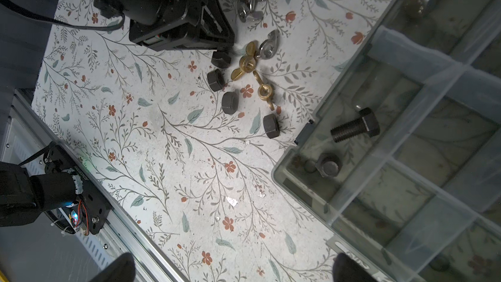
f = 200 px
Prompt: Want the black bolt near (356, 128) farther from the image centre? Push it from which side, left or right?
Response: left

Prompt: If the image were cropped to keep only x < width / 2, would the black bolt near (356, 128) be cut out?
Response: yes

